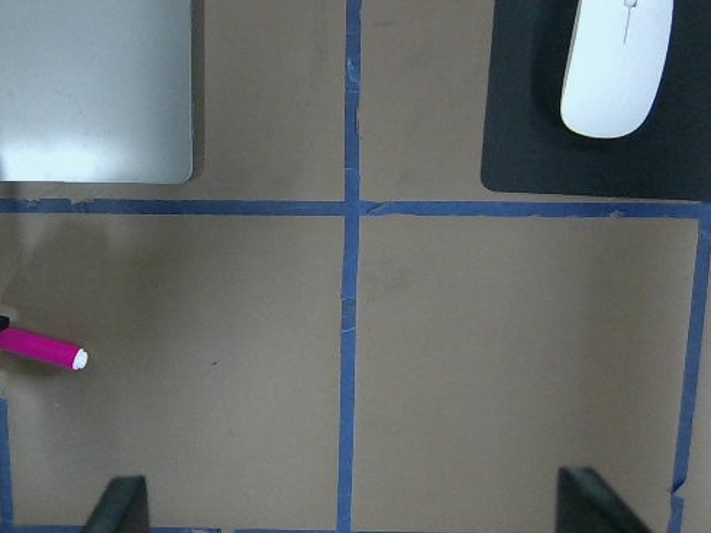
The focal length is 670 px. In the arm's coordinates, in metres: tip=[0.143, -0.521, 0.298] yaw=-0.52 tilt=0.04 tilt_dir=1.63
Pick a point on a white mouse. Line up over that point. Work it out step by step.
White mouse: at (621, 28)
Going straight down, the gripper lands at: (326, 293)
Error right in the picture ≈ 0.181 m
Error up in the picture ≈ 0.166 m
Picture right, in the arm's axes = (cos(yaw), sin(yaw)) = (cos(-0.52), sin(-0.52)) = (0.868, -0.497)
Picture up, in the arm's axes = (-sin(yaw), cos(yaw)) = (0.497, 0.868)
Move = error right * picture right + error up * picture up = 0.181 * (0.868, -0.497) + 0.166 * (0.497, 0.868) = (0.240, 0.054) m
Goal = tip + move = (0.143, -0.521) + (0.240, 0.054) = (0.383, -0.467) m
Length of the move = sqrt(0.240^2 + 0.054^2) = 0.246 m
Lined up before moving (within 0.02 m)? 0.246 >= 0.02, so no
